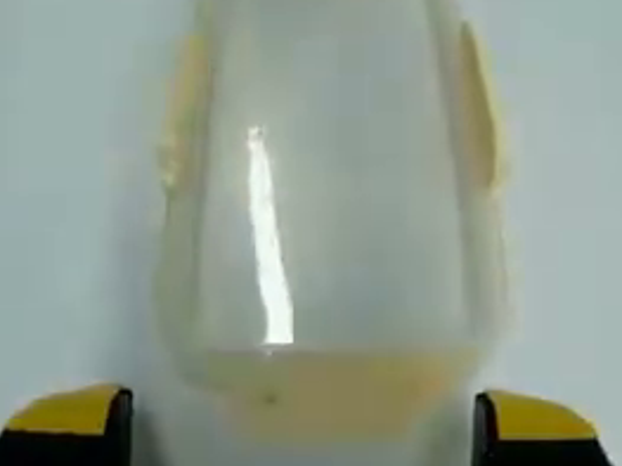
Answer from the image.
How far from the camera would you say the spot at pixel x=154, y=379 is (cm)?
Depth: 14.6 centimeters.
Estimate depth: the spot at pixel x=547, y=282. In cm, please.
The spot at pixel x=547, y=282 sits about 16.5 centimeters away.
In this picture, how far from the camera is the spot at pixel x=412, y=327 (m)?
Close to 0.157 meters.
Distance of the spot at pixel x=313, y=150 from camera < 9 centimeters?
No
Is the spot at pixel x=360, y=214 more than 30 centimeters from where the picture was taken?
No
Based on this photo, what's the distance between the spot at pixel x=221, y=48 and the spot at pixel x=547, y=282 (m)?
Roughly 0.154 meters in a straight line.
